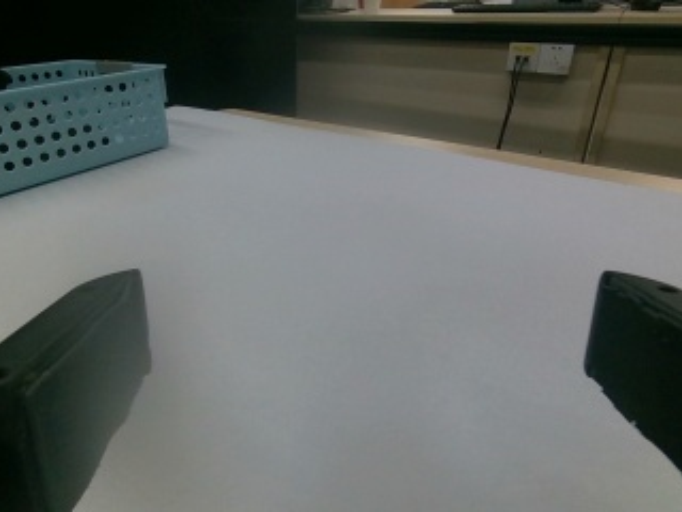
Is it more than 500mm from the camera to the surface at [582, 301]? No
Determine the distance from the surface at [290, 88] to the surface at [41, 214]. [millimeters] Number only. 1063
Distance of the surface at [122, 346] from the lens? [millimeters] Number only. 74
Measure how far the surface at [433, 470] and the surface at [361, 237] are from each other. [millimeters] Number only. 178
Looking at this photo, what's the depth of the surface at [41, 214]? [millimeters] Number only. 358
